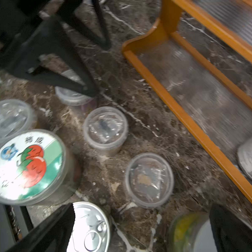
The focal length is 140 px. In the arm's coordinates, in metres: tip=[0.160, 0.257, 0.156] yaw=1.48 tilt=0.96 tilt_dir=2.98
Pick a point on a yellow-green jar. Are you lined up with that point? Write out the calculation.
Yellow-green jar: at (186, 231)
Where the gripper would land if lowered straight down: (131, 210)
Error right in the image ≈ 0.063 m
Error up in the image ≈ -0.020 m
Image right, in the arm's axes = (cos(yaw), sin(yaw)) = (cos(1.48), sin(1.48)) = (0.091, 0.996)
Image up, in the arm's axes = (-sin(yaw), cos(yaw)) = (-0.996, 0.091)
Move = error right × image right + error up × image up = 0.063 × (0.091, 0.996) + (-0.020) × (-0.996, 0.091) = (0.026, 0.061) m
Target = tip + move = (0.160, 0.257) + (0.026, 0.061) = (0.186, 0.318) m
Distance to move = √(0.026² + 0.061²) = 0.066 m
Lined up (within 0.02 m)? 0.066 ≥ 0.02, so no
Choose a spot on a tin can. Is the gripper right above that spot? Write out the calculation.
Tin can: at (90, 226)
Where the gripper would land if lowered straight down: (131, 210)
Error right in the image ≈ -0.051 m
Error up in the image ≈ -0.017 m
Image right, in the arm's axes = (cos(yaw), sin(yaw)) = (cos(1.48), sin(1.48)) = (0.091, 0.996)
Image up, in the arm's axes = (-sin(yaw), cos(yaw)) = (-0.996, 0.091)
Move = error right × image right + error up × image up = -0.051 × (0.091, 0.996) + (-0.017) × (-0.996, 0.091) = (0.012, -0.052) m
Target = tip + move = (0.160, 0.257) + (0.012, -0.052) = (0.172, 0.205) m
Distance to move = √(0.012² + (-0.052)²) = 0.053 m
Lined up (within 0.02 m)? 0.053 ≥ 0.02, so no
